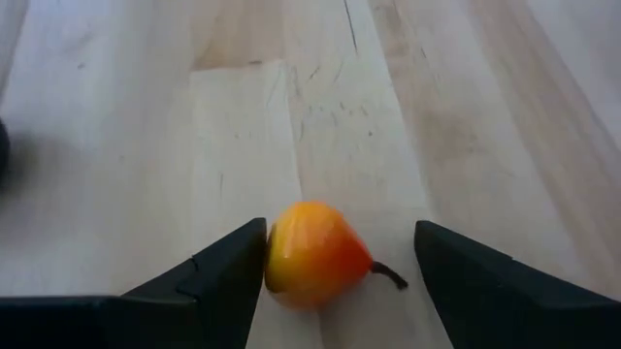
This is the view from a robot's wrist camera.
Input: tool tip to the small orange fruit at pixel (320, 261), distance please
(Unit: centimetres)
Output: ~2.3 centimetres
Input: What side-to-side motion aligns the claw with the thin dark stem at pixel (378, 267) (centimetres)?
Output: 1.2 centimetres right
